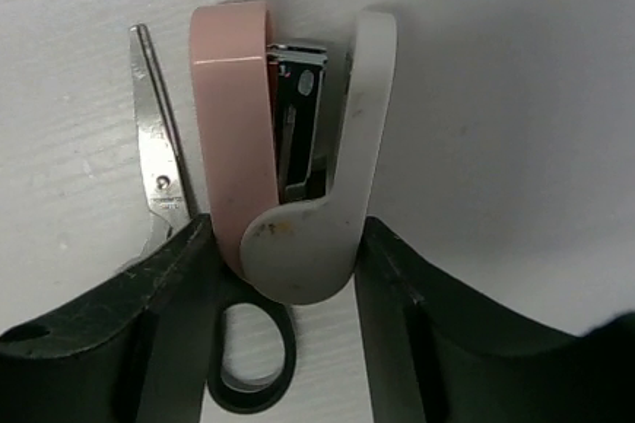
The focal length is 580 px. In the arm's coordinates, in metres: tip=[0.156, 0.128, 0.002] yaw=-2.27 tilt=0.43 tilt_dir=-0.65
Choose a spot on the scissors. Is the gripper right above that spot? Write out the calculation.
Scissors: at (171, 207)
Spot straight below the gripper: (285, 228)
Offset right in the image: about -0.029 m
Offset up in the image: about 0.004 m
Image right, in the arm's axes = (cos(yaw), sin(yaw)) = (cos(-2.27), sin(-2.27)) = (-0.644, -0.765)
Image up, in the arm's axes = (-sin(yaw), cos(yaw)) = (0.765, -0.644)
Move = offset right * image right + offset up * image up = -0.029 * (-0.644, -0.765) + 0.004 * (0.765, -0.644) = (0.022, 0.020) m
Goal = tip + move = (0.156, 0.128) + (0.022, 0.020) = (0.178, 0.148) m
Distance to move = sqrt(0.022^2 + 0.020^2) = 0.030 m
Lined up (within 0.02 m)? 0.030 >= 0.02, so no
